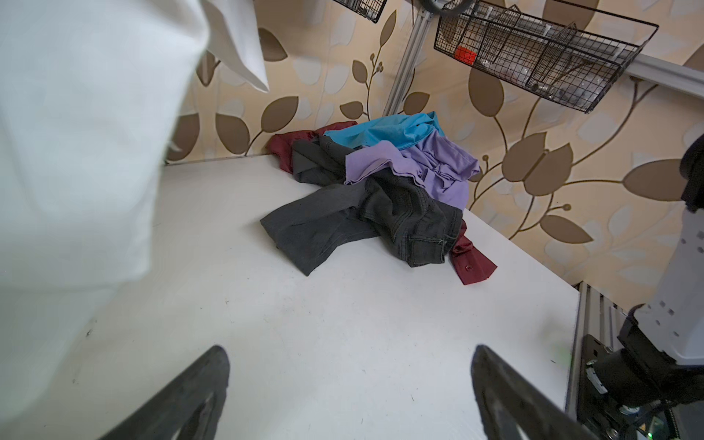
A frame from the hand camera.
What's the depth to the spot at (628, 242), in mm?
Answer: 559 millimeters
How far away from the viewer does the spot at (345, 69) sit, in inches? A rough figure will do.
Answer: 26 inches
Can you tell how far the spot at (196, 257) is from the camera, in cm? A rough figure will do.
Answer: 35 centimeters
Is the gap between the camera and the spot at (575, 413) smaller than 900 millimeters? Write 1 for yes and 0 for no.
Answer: 1
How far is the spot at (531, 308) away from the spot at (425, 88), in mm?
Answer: 647 millimeters
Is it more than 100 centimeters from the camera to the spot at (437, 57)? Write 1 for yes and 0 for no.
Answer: 0
